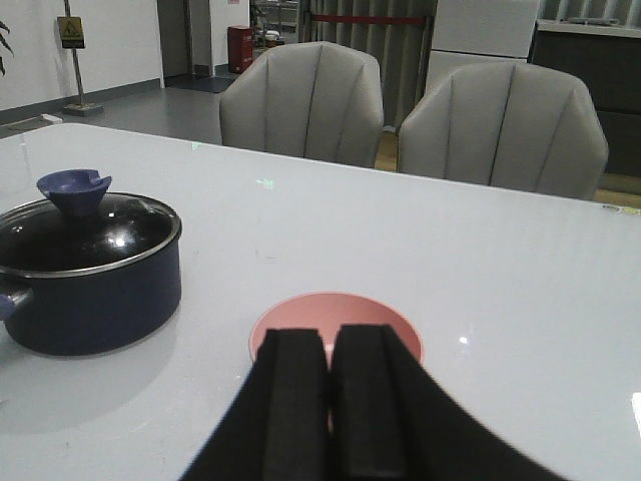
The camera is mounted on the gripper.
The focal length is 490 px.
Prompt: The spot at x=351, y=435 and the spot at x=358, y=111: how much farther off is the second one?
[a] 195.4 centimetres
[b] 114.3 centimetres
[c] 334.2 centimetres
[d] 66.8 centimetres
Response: b

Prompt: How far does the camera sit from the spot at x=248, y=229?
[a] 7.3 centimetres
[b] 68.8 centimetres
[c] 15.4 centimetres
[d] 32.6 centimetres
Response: b

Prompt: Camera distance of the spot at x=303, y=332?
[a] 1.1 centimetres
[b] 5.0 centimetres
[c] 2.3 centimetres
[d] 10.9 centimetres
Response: d

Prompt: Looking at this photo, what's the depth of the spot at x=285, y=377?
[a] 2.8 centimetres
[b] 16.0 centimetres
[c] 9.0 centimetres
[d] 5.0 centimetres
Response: c

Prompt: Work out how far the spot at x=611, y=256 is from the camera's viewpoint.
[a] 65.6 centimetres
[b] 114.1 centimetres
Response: a

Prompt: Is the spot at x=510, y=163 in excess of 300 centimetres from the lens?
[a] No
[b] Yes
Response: a

